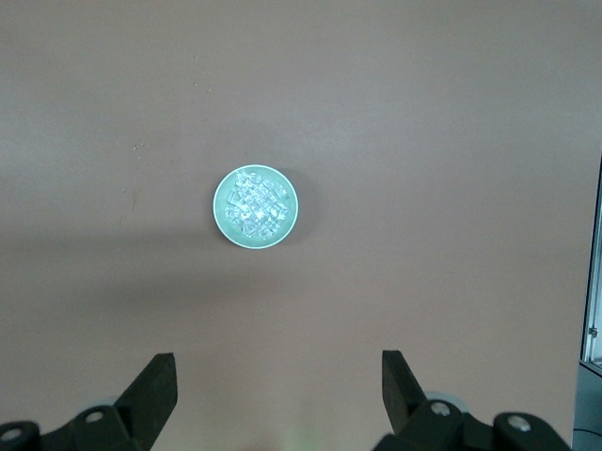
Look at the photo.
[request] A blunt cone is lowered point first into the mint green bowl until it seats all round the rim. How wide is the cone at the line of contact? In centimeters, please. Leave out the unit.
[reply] 12.7
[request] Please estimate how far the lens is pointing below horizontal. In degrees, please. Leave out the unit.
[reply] 81
